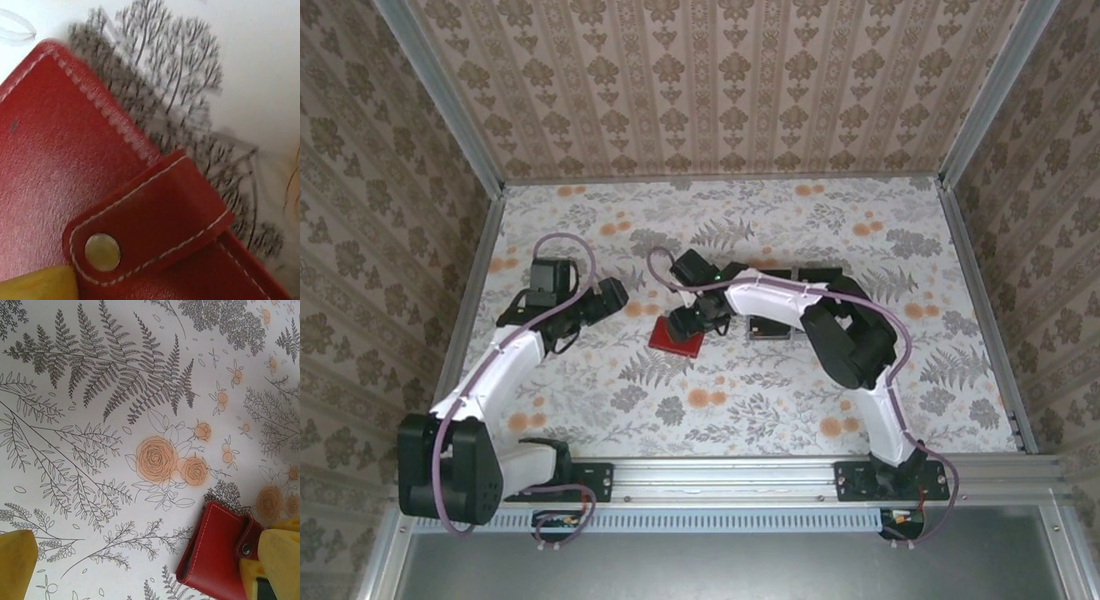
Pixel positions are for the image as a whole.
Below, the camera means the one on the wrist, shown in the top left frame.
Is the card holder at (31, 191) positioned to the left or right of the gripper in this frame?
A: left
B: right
A: left

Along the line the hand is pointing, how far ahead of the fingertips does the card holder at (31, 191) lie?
0.011 metres

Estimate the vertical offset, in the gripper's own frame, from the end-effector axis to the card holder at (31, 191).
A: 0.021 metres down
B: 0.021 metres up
B: 0.021 metres up

